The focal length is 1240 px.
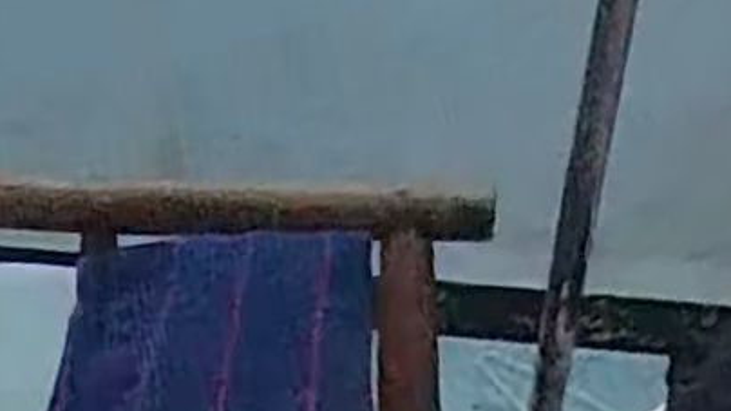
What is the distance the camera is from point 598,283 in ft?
5.44

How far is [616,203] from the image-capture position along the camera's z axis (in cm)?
162.2

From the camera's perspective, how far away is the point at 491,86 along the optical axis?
112.7 cm

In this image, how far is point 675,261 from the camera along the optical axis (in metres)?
1.70

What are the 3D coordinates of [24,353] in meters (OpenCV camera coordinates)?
(-0.161, 0.070, 0.577)

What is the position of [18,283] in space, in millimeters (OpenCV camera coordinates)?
(-181, 41, 642)

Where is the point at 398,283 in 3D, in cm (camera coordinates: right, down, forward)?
(2.0, 4.7, 75.3)

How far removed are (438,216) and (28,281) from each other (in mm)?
239

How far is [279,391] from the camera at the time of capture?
56.0 cm

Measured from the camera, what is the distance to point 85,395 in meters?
0.57

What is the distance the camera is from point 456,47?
3.582 ft

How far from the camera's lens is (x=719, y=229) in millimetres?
1727

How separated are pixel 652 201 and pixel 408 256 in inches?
39.52

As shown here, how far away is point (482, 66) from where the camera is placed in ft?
3.60
